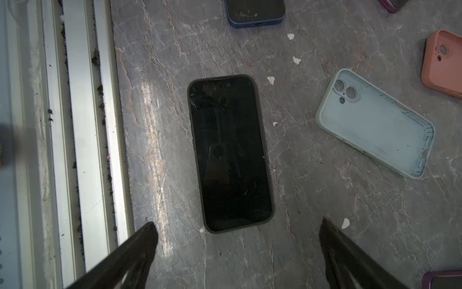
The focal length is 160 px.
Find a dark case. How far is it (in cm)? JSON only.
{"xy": [230, 152], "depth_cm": 17.5}
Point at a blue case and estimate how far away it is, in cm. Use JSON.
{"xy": [255, 12], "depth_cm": 19.2}
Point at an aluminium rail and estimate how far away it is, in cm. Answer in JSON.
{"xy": [85, 150], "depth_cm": 16.0}
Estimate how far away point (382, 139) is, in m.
0.205
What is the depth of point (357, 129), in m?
0.201
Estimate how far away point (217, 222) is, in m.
0.166
